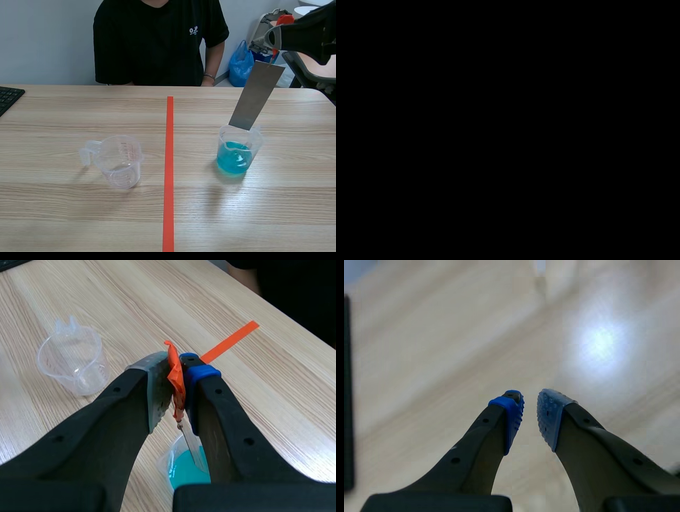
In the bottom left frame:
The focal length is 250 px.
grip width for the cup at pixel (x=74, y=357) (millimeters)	114
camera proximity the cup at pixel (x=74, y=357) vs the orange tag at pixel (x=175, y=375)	orange tag
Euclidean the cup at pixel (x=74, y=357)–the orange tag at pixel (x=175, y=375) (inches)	16.7
